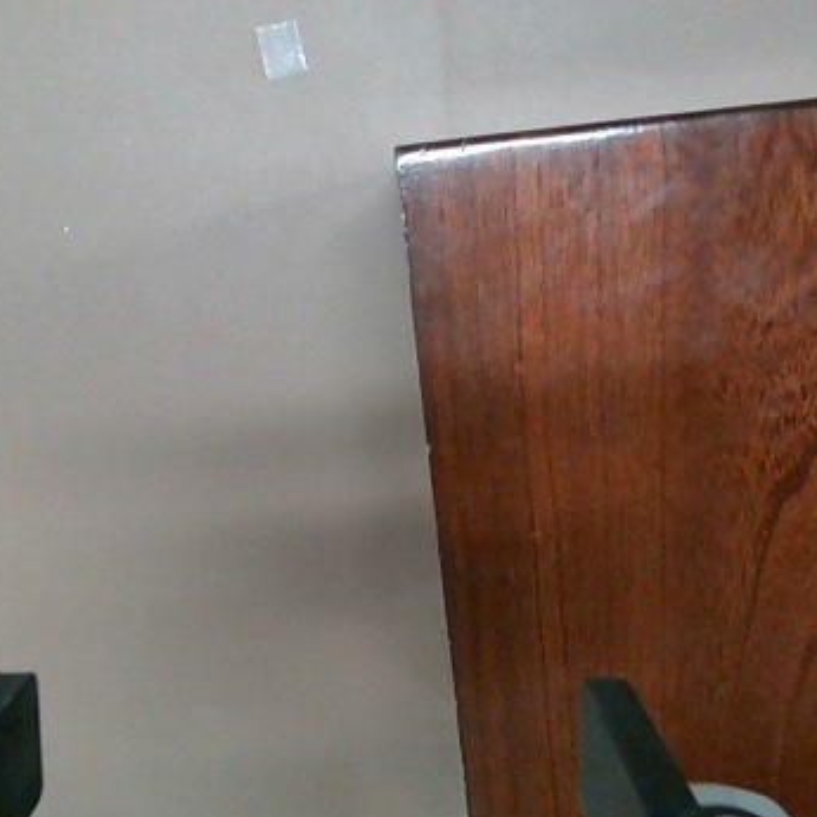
Query: Tell the distance of the fingers tips to the box @ (763, 481). Measure in meters.
Result: 0.244
